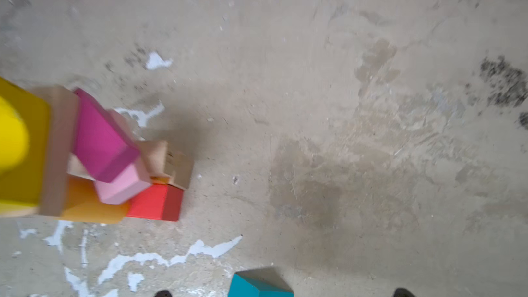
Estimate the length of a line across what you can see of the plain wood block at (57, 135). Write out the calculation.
Real size ~ 7.3 cm
Opposite edges: (54, 85), (62, 211)
Size in the image = sqrt((62 - 54)**2 + (211 - 85)**2) = 126 px
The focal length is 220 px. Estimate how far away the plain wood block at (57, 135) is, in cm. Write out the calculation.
Distance from the camera = focal length * real size / size in the image = 220 * 7.3 / 126 = 12.7 cm
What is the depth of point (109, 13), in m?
0.278
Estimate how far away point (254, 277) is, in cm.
20.2
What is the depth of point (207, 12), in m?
0.270
